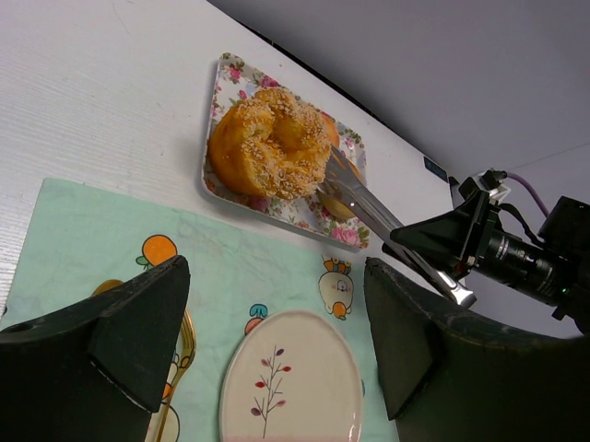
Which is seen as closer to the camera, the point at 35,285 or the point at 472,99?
the point at 35,285

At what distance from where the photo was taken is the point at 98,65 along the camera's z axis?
0.369 m

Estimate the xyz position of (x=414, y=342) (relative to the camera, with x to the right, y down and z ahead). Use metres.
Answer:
(0.031, 0.029, 0.089)

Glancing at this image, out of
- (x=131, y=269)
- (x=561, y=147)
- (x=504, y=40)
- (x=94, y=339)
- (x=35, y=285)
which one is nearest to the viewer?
(x=94, y=339)

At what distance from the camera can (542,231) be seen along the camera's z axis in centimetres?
41.2

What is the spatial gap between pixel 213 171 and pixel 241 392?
0.796ft

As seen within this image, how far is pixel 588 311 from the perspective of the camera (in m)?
0.357

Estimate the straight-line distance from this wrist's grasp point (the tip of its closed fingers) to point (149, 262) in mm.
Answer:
237

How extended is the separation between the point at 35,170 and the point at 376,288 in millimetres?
313

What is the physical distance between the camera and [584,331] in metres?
0.362

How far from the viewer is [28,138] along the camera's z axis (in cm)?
30.9

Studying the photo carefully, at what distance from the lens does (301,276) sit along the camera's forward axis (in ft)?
1.557

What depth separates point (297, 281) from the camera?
0.467 meters

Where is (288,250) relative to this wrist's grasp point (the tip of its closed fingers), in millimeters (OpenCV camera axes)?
(5, 17, 323)

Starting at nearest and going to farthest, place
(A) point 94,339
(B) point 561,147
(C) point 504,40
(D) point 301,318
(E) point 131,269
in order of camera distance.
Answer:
(A) point 94,339 → (E) point 131,269 → (D) point 301,318 → (C) point 504,40 → (B) point 561,147

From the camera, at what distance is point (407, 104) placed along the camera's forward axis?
0.712 meters

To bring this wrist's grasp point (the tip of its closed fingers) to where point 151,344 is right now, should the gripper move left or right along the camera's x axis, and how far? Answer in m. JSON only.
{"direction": "left", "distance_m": 0.036}

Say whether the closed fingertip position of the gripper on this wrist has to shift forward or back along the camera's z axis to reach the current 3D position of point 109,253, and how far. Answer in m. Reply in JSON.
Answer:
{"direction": "forward", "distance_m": 0.176}

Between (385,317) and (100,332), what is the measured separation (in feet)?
0.265

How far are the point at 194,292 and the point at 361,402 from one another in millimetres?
271

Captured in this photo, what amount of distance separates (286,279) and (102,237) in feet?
0.715

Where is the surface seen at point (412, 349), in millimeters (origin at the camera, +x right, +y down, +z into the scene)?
(31, 32, 91)

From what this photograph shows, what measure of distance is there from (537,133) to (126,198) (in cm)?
79.2

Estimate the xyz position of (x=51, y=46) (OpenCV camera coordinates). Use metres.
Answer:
(-0.227, -0.171, 0.343)

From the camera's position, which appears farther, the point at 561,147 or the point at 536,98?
the point at 561,147

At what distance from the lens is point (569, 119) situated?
0.694 m
